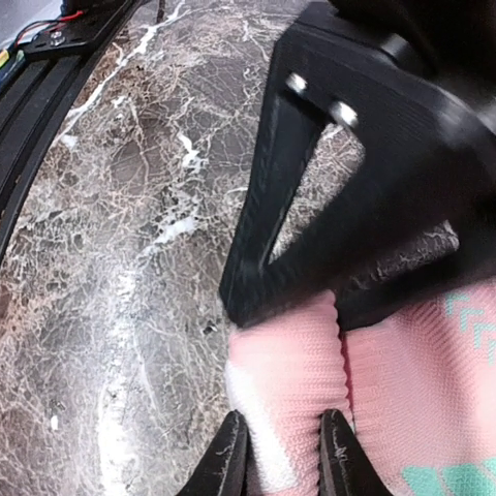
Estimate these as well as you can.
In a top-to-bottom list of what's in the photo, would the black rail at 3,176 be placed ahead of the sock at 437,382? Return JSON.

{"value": "yes"}

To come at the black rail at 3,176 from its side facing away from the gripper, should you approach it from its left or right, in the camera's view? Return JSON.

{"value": "left"}

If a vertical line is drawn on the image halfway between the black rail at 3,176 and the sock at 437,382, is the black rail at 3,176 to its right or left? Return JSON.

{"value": "left"}

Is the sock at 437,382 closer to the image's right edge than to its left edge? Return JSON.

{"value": "yes"}

